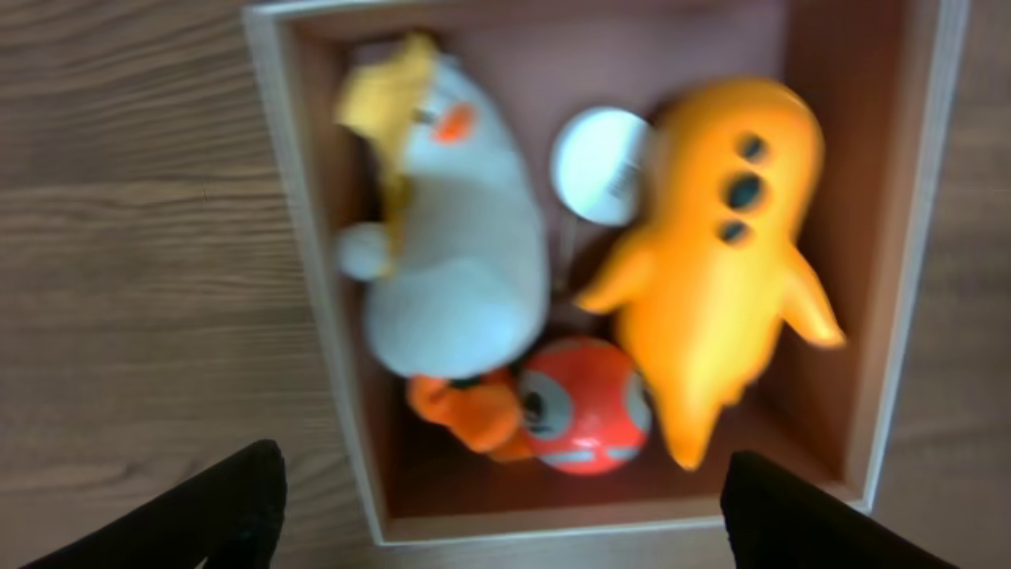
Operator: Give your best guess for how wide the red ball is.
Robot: 4.9 cm
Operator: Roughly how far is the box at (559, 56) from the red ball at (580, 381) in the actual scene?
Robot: 14.0 cm
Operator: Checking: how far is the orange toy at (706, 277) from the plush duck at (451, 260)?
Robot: 9.4 cm
